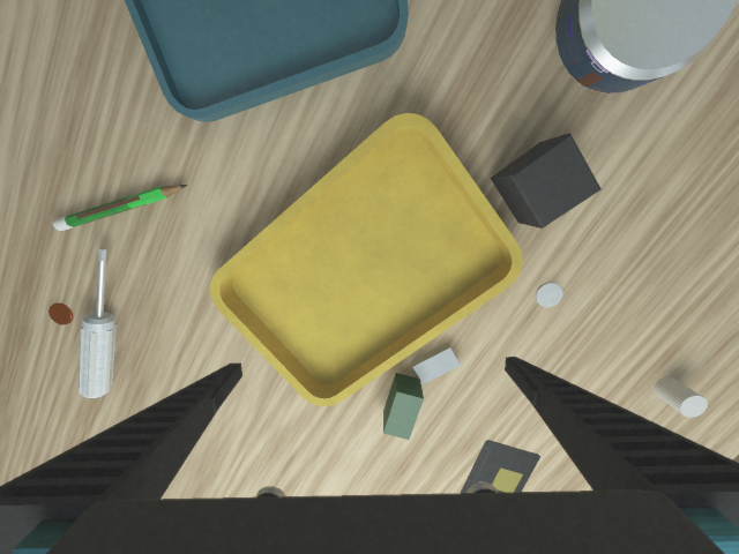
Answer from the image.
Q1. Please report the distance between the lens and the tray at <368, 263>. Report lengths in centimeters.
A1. approx. 25.1 cm

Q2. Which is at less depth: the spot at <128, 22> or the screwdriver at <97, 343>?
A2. the spot at <128, 22>

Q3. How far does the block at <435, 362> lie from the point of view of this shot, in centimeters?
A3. approx. 26.4 cm

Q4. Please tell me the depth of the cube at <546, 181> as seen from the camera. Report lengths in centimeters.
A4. approx. 19.4 cm

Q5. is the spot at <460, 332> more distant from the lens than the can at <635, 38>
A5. yes

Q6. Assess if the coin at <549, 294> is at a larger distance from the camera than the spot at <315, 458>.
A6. no

